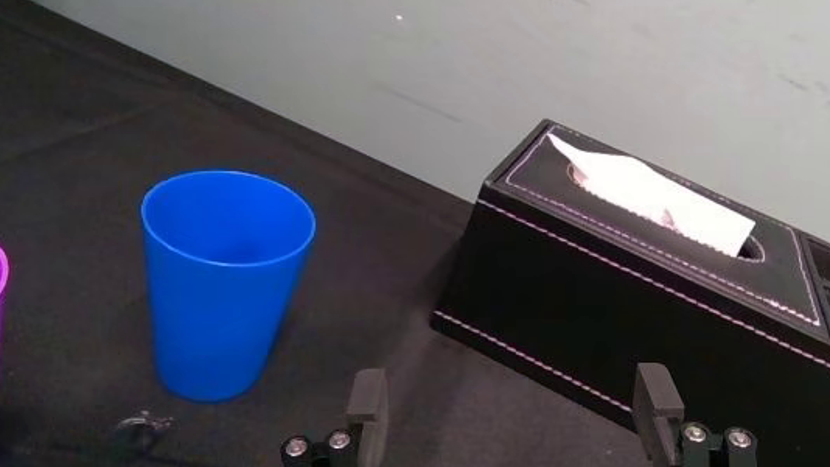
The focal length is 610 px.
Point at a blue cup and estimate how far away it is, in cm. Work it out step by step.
Position in the image: (229, 234)
Opposite edges: (228, 172), (228, 397)
Apparent size = 397 − 172 = 225 px
Physical size ≈ 9.5 cm
Depth = focal length × physical size ÷ apparent size = 610 × 9.5 ÷ 225 = 25.8 cm
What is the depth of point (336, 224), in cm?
39.3
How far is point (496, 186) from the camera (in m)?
0.296
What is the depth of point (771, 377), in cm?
27.9
